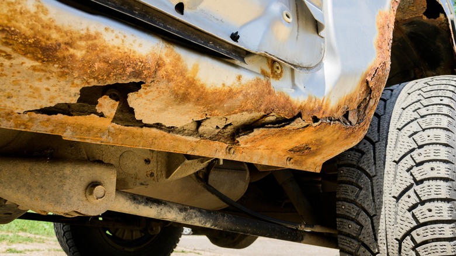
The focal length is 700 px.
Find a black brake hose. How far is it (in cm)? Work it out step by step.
Location: (244, 208)
Opposite edges: (196, 180), (300, 228)
Size in the image = sqrt((300 - 196)^2 + (228 - 180)^2) = 115 px
Physical size: about 25.0 cm
Depth = focal length * physical size / size in the image = 700 * 25.0 / 115 = 152.2 cm
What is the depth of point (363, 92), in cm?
128.0
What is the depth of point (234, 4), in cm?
108.2
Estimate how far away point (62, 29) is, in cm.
93.4
